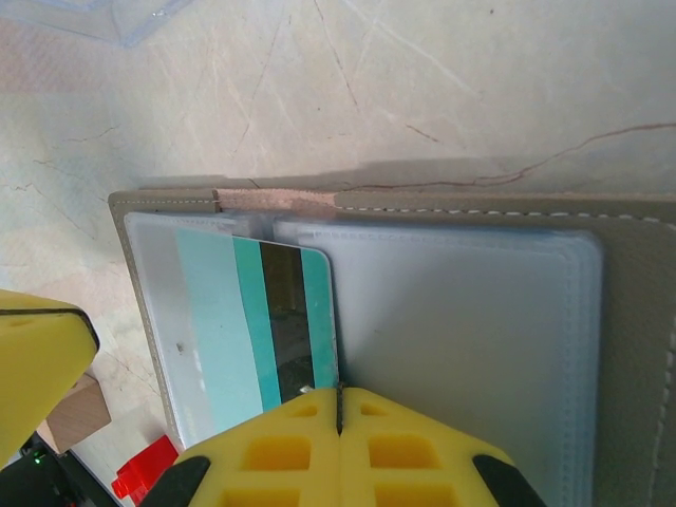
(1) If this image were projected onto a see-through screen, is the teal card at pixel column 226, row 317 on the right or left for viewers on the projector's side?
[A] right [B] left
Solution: B
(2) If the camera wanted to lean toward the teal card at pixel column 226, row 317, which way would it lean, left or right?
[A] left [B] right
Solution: A
